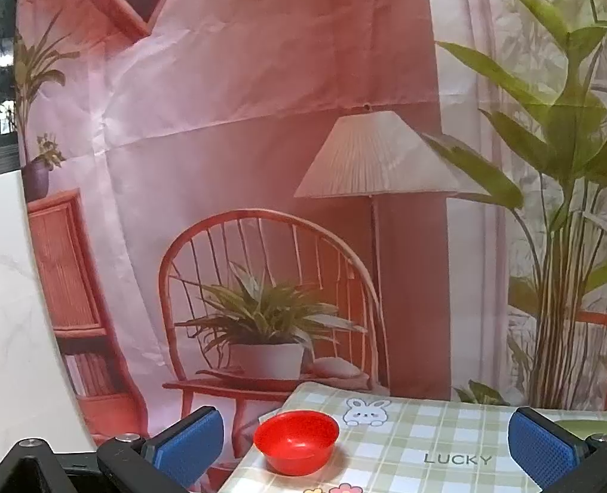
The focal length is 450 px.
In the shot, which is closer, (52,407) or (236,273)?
(236,273)

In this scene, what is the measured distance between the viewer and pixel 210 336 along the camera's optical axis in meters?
0.897

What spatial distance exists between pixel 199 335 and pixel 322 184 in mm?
421

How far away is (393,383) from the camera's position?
79.8cm

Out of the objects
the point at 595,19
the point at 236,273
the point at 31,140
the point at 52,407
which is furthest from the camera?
the point at 52,407

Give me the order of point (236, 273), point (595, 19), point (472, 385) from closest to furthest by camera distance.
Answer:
point (595, 19)
point (472, 385)
point (236, 273)

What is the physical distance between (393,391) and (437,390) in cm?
8.6

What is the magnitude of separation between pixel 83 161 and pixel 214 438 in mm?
942

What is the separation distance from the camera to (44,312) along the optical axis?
3.542 ft

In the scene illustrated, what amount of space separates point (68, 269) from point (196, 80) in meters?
0.559

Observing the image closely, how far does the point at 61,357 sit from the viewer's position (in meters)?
1.093

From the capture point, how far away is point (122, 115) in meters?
0.840

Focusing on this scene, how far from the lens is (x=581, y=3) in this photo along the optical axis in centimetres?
50.1

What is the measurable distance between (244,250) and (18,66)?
2.787 ft

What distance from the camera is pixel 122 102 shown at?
83.5cm

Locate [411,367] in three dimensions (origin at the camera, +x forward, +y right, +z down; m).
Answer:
(0.778, 0.198, 0.222)

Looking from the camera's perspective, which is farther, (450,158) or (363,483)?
(450,158)

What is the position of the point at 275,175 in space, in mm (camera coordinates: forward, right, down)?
(748, -48, -120)

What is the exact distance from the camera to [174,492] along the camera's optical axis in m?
0.071

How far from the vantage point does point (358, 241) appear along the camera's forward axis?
28.79 inches

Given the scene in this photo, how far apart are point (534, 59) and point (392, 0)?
23.4 cm

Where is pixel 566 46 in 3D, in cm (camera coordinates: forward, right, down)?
(52.7, 37.3, -31.3)

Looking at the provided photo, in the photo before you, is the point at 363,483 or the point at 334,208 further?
the point at 334,208
